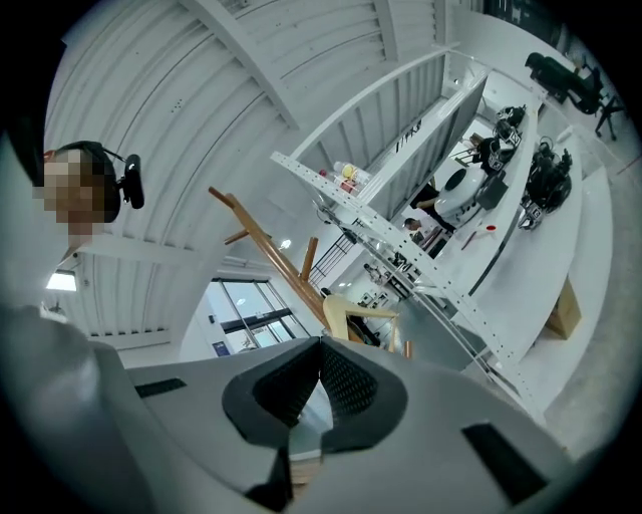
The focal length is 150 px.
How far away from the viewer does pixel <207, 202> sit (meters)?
1.30m
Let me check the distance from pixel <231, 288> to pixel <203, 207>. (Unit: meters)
3.90m
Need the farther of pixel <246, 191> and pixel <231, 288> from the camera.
pixel <231, 288>
